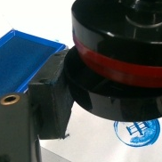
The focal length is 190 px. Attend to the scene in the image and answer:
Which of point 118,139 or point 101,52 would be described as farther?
point 118,139

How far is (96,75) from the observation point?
2.97 inches

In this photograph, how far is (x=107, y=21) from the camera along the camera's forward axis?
66mm

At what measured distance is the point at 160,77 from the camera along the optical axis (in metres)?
0.064

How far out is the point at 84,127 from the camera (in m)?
0.181

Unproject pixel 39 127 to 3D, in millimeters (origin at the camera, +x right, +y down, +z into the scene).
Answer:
(-15, 18, 79)

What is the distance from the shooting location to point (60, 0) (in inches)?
13.63

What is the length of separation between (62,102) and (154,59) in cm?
4.2

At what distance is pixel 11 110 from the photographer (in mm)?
69

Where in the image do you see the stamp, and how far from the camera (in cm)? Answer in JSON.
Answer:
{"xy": [145, 37], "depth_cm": 5.8}

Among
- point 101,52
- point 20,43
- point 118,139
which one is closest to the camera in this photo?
point 101,52

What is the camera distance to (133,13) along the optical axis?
67mm

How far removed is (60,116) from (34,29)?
0.240 m

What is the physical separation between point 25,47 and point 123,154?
0.168 metres

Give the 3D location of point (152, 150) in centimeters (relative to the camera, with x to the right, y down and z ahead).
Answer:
(6.0, 5.9, 15.6)

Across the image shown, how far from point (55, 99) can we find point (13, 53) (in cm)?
18.5

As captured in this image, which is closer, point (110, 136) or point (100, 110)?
point (100, 110)

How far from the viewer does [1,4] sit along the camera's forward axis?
359 millimetres
